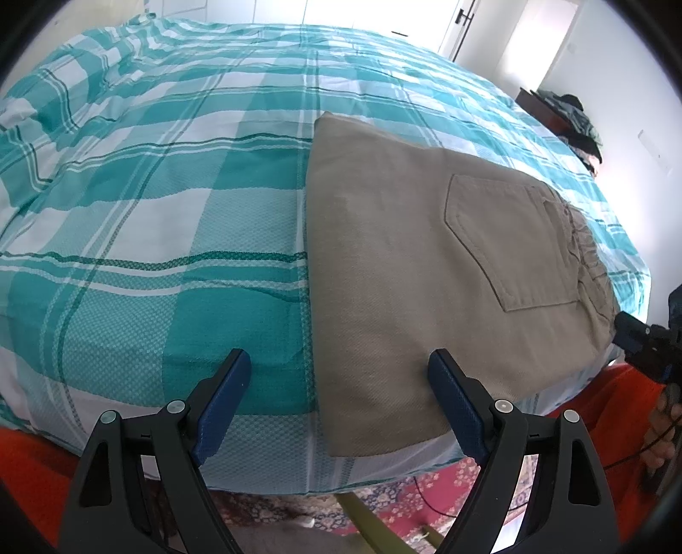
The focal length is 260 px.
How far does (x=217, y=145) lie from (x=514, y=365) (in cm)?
32.6

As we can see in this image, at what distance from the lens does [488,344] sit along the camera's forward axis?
0.127m

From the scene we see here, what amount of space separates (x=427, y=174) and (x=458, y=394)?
159 mm

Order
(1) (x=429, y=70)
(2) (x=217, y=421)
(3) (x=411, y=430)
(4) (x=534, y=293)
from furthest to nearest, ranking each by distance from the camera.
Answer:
(1) (x=429, y=70)
(4) (x=534, y=293)
(3) (x=411, y=430)
(2) (x=217, y=421)

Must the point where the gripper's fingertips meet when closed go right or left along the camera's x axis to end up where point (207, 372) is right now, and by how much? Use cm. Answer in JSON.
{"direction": "left", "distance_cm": 6.2}

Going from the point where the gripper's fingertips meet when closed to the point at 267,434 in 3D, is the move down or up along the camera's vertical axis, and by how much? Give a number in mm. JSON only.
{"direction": "down", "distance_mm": 39}

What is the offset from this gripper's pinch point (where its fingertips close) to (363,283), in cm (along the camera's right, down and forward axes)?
(1.3, -3.4, 0.3)

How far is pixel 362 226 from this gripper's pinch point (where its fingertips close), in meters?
0.071

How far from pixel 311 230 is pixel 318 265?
25mm

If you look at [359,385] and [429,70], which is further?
[429,70]

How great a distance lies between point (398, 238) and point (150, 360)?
0.505 feet

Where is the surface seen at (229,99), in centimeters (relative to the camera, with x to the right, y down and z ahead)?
(-16.0, -27.1, 29.6)

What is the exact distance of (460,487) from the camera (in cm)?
48.4

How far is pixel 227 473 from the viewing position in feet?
0.359

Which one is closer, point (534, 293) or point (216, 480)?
point (216, 480)

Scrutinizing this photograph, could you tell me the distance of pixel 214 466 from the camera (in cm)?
10.6

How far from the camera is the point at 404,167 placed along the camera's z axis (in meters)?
0.179

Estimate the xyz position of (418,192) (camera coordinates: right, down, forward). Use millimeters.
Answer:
(56, -63, 170)

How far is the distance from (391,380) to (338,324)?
36 millimetres

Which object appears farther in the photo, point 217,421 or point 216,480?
point 216,480

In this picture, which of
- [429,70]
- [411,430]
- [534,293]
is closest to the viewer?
[411,430]

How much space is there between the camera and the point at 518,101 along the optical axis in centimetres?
130.1

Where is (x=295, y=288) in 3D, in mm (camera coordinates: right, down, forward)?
(-24, 3, 149)

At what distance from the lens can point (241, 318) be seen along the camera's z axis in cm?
13.2

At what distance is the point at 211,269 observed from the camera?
5.88 inches

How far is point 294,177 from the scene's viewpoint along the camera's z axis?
0.711 feet

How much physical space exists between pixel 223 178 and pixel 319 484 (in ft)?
0.818
